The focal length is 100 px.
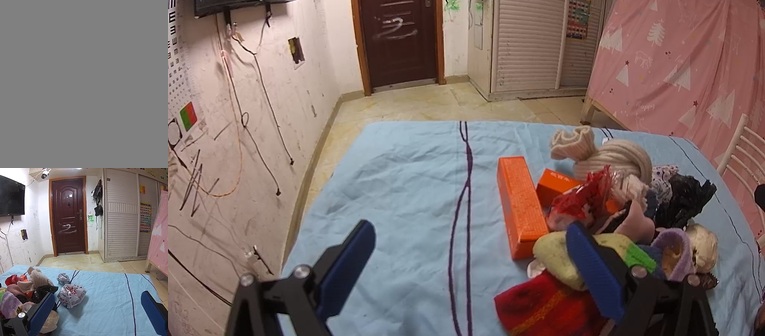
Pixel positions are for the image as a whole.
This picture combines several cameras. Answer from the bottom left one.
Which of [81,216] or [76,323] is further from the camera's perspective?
[81,216]

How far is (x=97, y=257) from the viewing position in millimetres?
2413

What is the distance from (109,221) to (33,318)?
1994 mm

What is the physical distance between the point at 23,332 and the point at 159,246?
169.9 centimetres

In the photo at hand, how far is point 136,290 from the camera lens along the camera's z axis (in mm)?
229

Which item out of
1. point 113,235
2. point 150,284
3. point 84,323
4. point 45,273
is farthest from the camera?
point 113,235

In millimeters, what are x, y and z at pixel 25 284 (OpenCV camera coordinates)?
(-135, 68, 202)

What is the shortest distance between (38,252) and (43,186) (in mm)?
1662

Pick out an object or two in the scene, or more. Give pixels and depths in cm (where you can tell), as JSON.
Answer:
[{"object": "paper ball", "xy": [63, 278], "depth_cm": 27.9}, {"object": "purple sock", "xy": [10, 304]}, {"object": "crumpled printed plastic bag", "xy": [72, 295], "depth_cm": 19.5}]

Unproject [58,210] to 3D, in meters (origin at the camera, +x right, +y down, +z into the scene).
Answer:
(-0.653, -1.038, 2.368)

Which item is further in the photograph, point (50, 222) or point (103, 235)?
point (50, 222)

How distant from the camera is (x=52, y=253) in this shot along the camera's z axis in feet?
8.801

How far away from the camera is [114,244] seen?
202.9 centimetres

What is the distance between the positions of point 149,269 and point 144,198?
1.509 m

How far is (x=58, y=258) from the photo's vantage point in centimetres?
251.8

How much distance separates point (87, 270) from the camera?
1.893m

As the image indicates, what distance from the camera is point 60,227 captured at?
250.5 centimetres

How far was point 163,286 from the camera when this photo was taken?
1.150 meters
